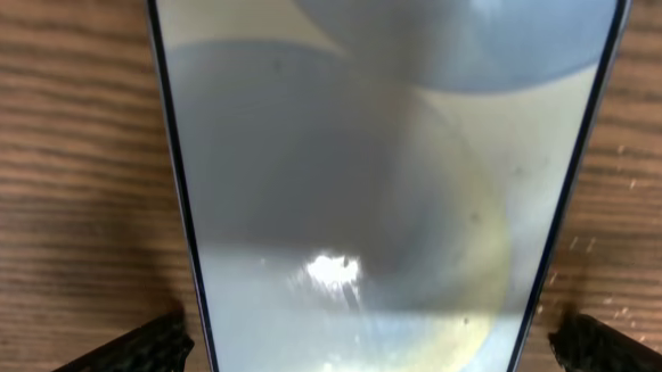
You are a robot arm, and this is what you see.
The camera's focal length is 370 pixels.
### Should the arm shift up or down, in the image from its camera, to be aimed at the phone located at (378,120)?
up

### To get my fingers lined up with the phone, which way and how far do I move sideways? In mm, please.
right: 4 millimeters

